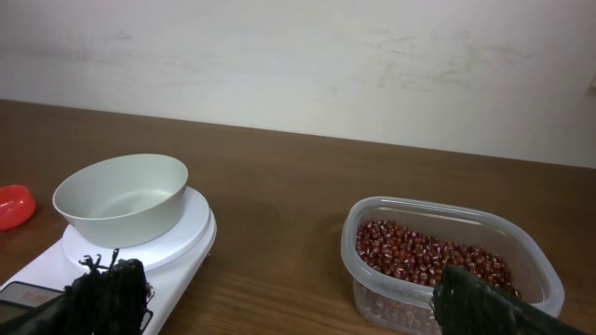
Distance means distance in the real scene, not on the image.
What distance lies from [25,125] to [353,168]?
701mm

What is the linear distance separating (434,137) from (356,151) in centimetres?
15.4

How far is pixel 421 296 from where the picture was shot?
8.25 inches

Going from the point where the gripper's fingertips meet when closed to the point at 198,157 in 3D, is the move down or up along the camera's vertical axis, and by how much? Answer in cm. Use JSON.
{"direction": "up", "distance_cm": 5.0}

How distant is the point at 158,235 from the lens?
0.293 metres

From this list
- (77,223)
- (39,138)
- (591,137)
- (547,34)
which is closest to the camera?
(77,223)

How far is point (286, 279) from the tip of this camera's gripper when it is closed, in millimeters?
228

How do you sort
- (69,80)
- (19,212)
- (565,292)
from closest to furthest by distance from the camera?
(565,292) → (19,212) → (69,80)

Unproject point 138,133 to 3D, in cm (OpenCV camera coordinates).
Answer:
(-32.5, -6.8, 62.3)

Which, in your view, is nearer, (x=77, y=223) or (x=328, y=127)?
(x=77, y=223)

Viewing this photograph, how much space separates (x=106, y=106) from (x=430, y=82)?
2.397ft

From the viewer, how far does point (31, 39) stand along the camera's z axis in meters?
0.695

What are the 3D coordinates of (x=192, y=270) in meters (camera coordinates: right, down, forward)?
(-0.100, 0.100, 0.291)

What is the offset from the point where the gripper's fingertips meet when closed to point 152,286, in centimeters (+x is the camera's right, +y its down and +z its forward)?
(-12.7, 7.2, 17.3)

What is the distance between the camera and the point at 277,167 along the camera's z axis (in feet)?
1.675

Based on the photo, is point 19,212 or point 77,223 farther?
point 19,212

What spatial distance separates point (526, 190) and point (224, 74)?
57.7 centimetres

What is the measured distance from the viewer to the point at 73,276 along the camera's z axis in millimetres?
274

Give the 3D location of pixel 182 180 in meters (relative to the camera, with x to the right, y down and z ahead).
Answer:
(-0.120, 0.014, 0.321)

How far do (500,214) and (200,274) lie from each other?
39.6cm

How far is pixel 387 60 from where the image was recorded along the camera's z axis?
539mm

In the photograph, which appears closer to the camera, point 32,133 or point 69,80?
point 32,133

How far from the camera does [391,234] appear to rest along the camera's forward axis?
288mm

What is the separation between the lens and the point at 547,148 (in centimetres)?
54.1

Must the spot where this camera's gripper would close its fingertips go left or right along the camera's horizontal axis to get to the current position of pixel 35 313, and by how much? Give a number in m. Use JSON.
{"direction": "left", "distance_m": 0.053}

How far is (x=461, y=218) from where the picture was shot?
0.292 meters

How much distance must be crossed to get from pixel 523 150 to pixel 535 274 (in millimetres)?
408
